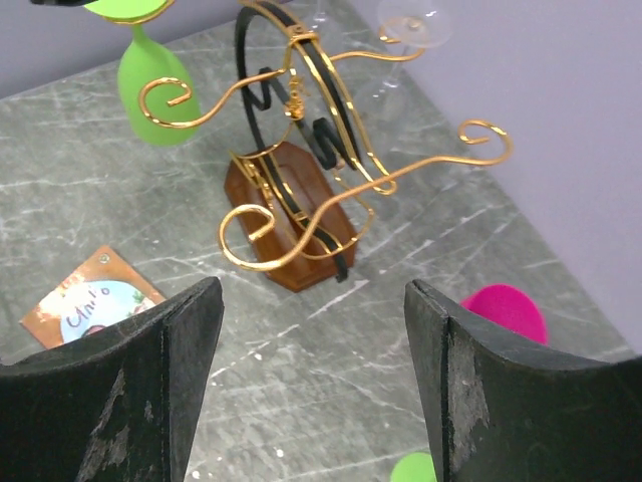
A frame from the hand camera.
In the camera's view, should the gripper head right or left to get from the gold hook at pixel column 273, row 265 to the green goblet at pixel column 145, row 60? Answer: Left
Suppose I mirror this picture across its horizontal axis. Would the green goblet at pixel column 145, row 60 then appear on the left or right? Answer: Left
